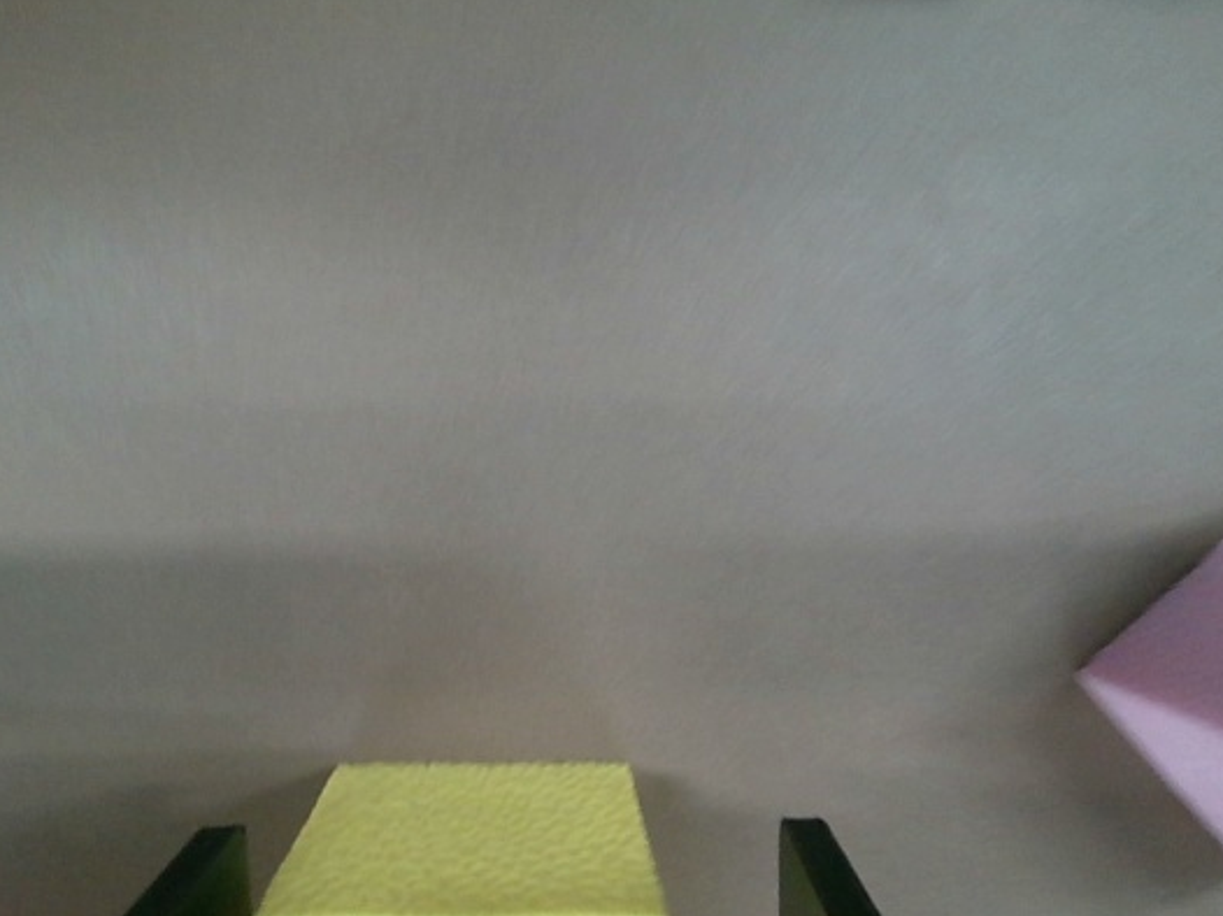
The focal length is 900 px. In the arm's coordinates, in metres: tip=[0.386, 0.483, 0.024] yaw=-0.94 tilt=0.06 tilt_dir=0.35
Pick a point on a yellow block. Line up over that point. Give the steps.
Yellow block: at (463, 912)
Spot straight below the gripper: (516, 837)
Error right in the image ≈ -0.006 m
Error up in the image ≈ 0.006 m (as if seen from straight overhead; perspective puts the point's pixel below the landing spot)
Image right, in the arm's axes = (cos(yaw), sin(yaw)) = (cos(-0.94), sin(-0.94)) = (0.590, -0.808)
Image up, in the arm's axes = (-sin(yaw), cos(yaw)) = (0.808, 0.590)
Move = error right * image right + error up * image up = -0.006 * (0.590, -0.808) + 0.006 * (0.808, 0.590) = (0.001, 0.008) m
Target = tip + move = (0.386, 0.483) + (0.001, 0.008) = (0.387, 0.491) m
Length of the move = sqrt(0.001^2 + 0.008^2) = 0.008 m
Already lined up (within 0.02 m)? 0.008 < 0.02, so yes
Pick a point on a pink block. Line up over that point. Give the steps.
Pink block: at (1203, 682)
Spot straight below the gripper: (516, 837)
Error right in the image ≈ 0.126 m
Error up in the image ≈ 0.027 m
Image right, in the arm's axes = (cos(yaw), sin(yaw)) = (cos(-0.94), sin(-0.94)) = (0.590, -0.808)
Image up, in the arm's axes = (-sin(yaw), cos(yaw)) = (0.808, 0.590)
Move = error right * image right + error up * image up = 0.126 * (0.590, -0.808) + 0.027 * (0.808, 0.590) = (0.096, -0.086) m
Target = tip + move = (0.386, 0.483) + (0.096, -0.086) = (0.482, 0.397) m
Length of the move = sqrt(0.096^2 + (-0.086)^2) = 0.129 m
Already lined up (within 0.02 m)? 0.129 >= 0.02, so no
